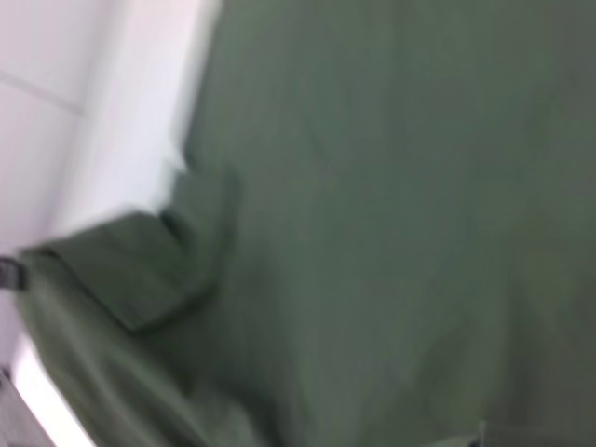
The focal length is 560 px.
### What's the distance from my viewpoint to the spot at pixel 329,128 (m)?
0.433

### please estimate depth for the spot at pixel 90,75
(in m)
0.854

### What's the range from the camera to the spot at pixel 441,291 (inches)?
12.4

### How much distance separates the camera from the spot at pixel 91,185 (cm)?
80.5

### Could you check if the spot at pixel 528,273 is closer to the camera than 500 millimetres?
yep

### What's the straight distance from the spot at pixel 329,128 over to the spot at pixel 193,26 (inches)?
13.3

